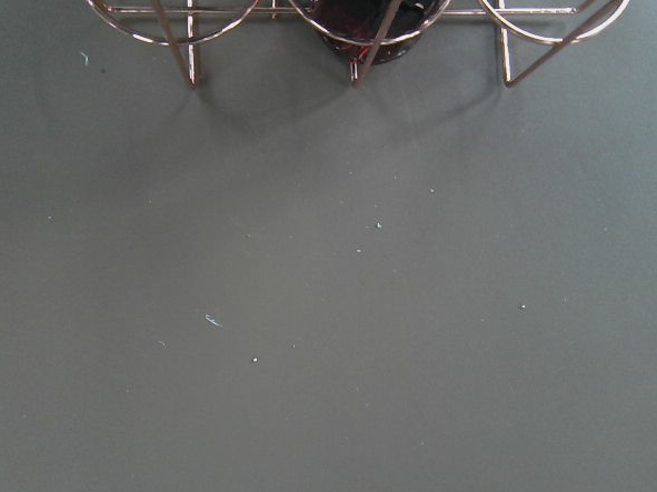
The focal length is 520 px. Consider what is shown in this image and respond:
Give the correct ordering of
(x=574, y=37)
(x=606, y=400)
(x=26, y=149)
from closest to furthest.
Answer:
(x=574, y=37)
(x=26, y=149)
(x=606, y=400)

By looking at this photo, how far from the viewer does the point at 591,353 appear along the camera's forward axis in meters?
0.301

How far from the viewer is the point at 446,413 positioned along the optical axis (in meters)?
0.290

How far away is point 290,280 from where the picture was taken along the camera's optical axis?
0.931ft

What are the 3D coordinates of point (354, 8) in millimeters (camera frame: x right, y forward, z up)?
(12, 236, 108)

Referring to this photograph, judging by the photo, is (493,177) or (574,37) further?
(493,177)

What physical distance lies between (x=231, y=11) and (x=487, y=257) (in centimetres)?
19.8

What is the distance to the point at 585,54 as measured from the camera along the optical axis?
0.310 meters

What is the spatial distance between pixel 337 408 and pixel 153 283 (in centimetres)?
12.0

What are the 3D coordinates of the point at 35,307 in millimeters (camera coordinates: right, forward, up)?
(-154, 268, -32)

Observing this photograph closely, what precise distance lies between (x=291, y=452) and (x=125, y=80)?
0.725 ft

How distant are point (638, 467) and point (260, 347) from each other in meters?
0.231

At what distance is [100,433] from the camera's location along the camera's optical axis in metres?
0.269

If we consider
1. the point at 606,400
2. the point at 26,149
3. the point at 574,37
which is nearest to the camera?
the point at 574,37

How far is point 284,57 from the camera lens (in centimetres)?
29.0

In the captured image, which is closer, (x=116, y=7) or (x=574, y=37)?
(x=574, y=37)

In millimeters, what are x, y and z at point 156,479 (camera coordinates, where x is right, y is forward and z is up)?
(-91, 271, -124)

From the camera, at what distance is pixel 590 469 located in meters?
0.297

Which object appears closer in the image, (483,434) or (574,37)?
(574,37)

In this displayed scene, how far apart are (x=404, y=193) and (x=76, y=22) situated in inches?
7.92

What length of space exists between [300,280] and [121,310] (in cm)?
9.6

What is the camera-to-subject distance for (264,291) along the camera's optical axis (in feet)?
0.925

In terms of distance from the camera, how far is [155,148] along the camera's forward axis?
279 millimetres
